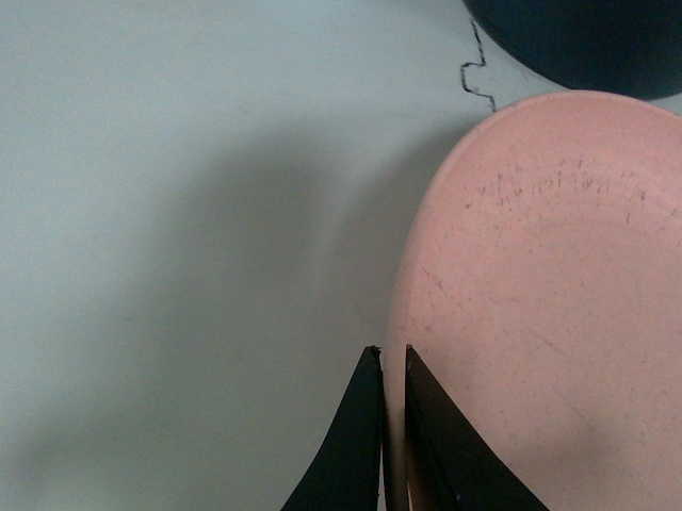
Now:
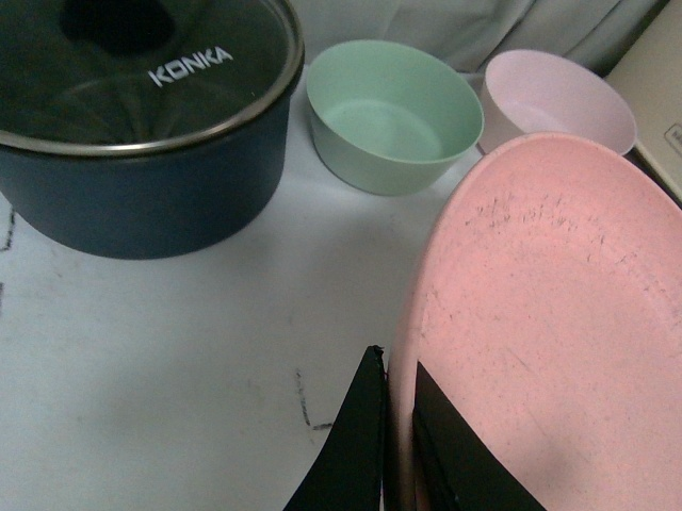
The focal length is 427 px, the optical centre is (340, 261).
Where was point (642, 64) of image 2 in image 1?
out of view
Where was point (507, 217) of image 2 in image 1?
moved
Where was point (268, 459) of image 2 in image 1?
out of view
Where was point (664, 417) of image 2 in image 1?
out of view
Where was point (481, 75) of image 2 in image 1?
out of view
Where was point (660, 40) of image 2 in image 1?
out of view
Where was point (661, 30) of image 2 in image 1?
out of view
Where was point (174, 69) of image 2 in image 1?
out of view
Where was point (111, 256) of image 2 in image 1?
[589, 88]
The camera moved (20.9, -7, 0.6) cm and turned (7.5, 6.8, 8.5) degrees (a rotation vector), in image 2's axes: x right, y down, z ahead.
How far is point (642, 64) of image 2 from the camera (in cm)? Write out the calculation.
Match in image 1: out of view, so can't triangulate
Depth ≈ 34.6 cm
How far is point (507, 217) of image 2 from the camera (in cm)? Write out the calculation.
Match in image 1: it moved, so can't triangulate
Depth ≈ 15.5 cm
